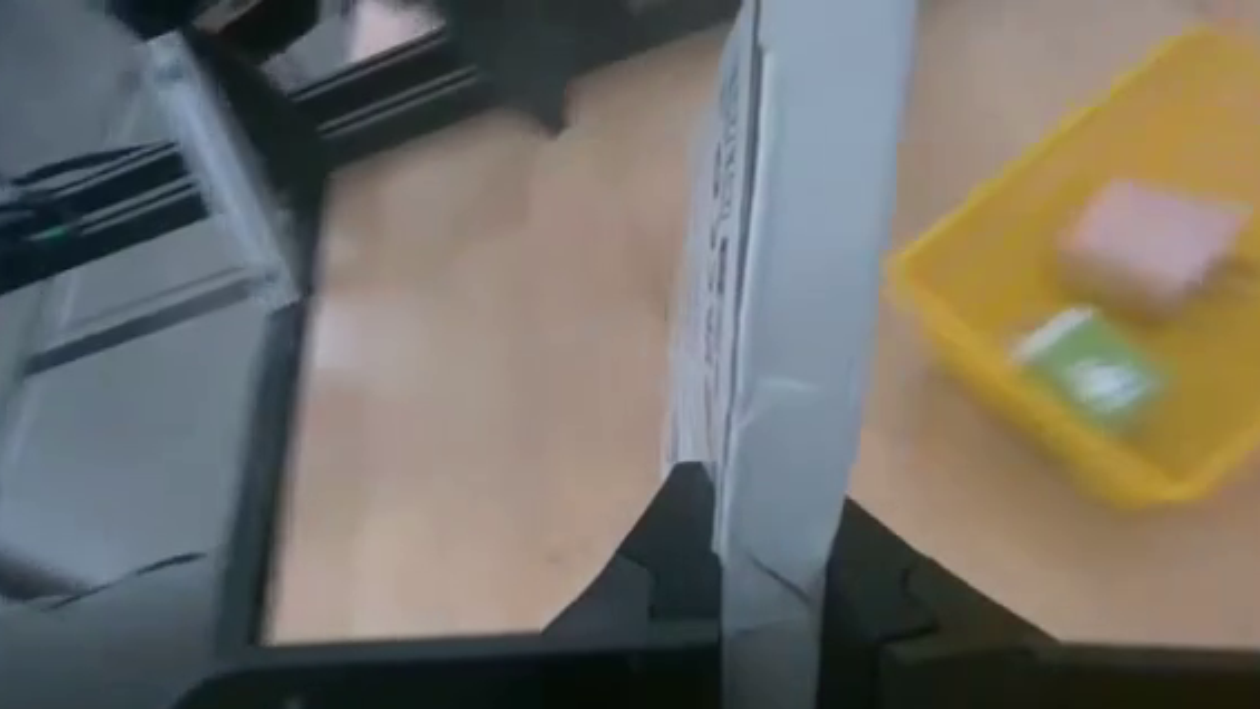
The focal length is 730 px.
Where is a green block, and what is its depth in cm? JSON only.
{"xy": [1076, 353], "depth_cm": 22.8}
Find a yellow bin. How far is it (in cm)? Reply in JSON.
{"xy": [1245, 123], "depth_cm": 25.8}
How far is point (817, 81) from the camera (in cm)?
6.8
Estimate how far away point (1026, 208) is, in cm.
26.0
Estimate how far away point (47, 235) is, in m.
0.491
